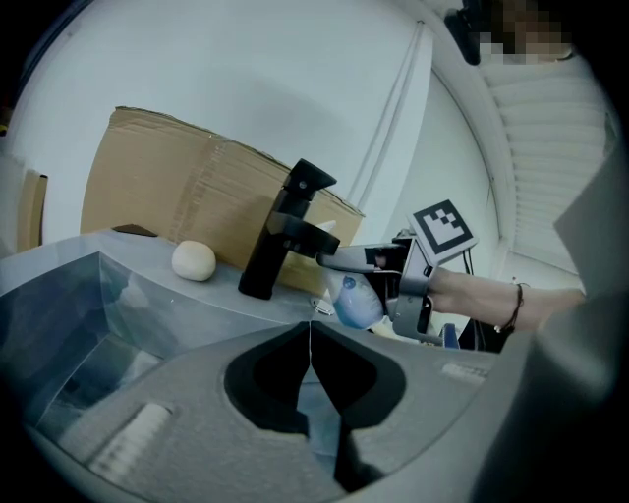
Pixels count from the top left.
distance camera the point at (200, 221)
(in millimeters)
209 mm
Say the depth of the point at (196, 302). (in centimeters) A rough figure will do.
13 cm
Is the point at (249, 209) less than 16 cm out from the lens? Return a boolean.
False
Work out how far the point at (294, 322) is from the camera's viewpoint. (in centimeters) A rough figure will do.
18 cm
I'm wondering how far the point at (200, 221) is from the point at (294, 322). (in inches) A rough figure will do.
9 in
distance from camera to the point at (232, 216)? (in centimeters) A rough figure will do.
22 cm
